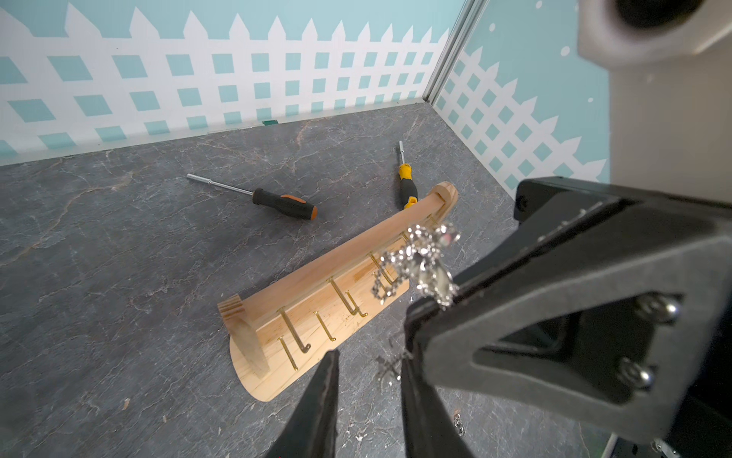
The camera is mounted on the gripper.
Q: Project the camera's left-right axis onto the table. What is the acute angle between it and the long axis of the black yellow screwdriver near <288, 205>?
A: ~11 degrees
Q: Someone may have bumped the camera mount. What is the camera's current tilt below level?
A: ~54 degrees
